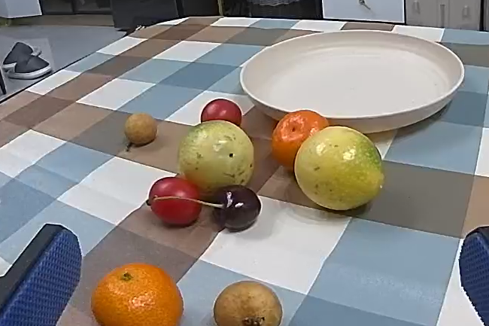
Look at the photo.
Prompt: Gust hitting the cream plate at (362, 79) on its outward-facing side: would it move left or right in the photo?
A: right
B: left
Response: B

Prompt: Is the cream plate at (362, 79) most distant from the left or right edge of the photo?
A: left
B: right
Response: A

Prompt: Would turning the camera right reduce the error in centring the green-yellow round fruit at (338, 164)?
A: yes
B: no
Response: A

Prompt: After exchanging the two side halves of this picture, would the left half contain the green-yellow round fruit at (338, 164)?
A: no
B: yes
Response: B

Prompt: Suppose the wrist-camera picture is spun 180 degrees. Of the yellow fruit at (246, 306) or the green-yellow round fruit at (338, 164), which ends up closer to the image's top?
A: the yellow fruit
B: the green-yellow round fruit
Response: A

